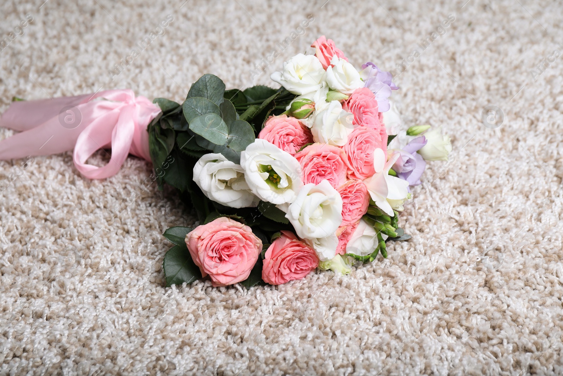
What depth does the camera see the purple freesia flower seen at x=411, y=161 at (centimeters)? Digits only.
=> 51.4
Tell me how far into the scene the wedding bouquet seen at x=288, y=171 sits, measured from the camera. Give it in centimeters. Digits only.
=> 44.1
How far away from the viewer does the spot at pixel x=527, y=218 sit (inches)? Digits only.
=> 21.2
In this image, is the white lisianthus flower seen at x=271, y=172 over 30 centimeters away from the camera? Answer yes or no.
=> Yes
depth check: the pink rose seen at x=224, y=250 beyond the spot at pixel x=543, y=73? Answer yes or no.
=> No
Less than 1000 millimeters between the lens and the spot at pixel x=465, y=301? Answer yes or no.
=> Yes
